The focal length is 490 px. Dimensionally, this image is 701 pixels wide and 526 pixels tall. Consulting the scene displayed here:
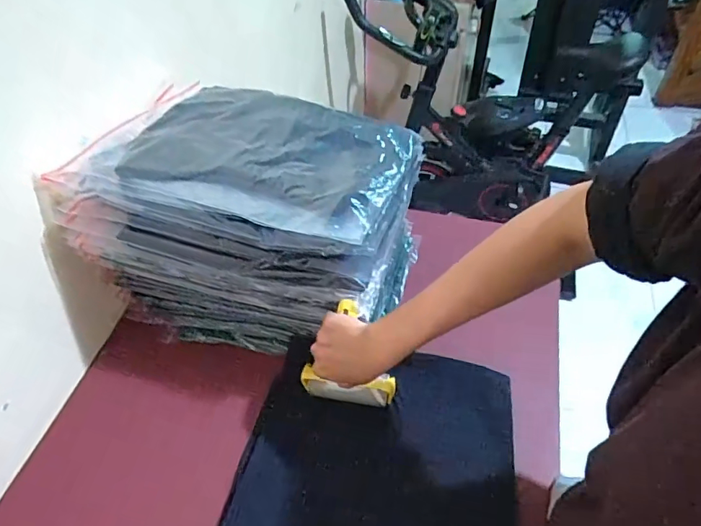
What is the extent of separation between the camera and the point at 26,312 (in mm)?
1187

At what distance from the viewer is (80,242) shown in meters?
0.599

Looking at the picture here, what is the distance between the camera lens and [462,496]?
57.3cm

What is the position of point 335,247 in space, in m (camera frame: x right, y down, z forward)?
(-0.015, -0.015, 0.495)

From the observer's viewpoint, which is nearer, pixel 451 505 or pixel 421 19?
pixel 451 505

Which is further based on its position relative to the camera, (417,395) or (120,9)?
(120,9)

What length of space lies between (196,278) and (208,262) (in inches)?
1.61

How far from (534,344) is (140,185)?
1.728ft

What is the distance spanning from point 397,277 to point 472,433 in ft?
0.803

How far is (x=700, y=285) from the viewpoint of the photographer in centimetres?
27.9

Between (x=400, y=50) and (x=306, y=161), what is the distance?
966 millimetres

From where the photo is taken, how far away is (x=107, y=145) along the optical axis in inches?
24.38

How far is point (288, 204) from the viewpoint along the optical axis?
1.763ft

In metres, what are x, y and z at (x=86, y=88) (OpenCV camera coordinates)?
(-0.953, -0.629, 1.781)

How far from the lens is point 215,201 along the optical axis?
53.4 cm

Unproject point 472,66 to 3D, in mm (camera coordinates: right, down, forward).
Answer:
(591, -949, 2392)

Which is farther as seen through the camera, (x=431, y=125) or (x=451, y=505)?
(x=431, y=125)

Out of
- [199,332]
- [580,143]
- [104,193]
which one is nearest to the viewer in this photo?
[104,193]

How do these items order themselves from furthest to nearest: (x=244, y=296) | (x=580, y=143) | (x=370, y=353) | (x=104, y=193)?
(x=580, y=143) → (x=244, y=296) → (x=104, y=193) → (x=370, y=353)

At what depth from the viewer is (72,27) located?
5.384 ft

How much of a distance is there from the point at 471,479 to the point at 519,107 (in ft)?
5.236

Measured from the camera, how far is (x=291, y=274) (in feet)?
1.800

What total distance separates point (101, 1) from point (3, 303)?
101.6cm
